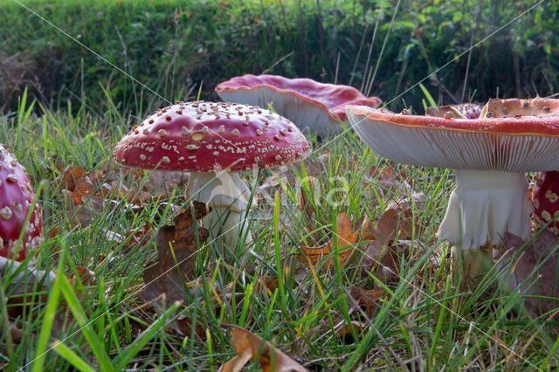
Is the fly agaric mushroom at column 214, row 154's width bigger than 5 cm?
yep
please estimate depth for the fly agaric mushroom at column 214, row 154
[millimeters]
459 mm
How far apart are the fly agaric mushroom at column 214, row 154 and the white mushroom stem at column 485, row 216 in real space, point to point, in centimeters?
15.3 cm
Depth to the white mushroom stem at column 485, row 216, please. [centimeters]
45.7 cm
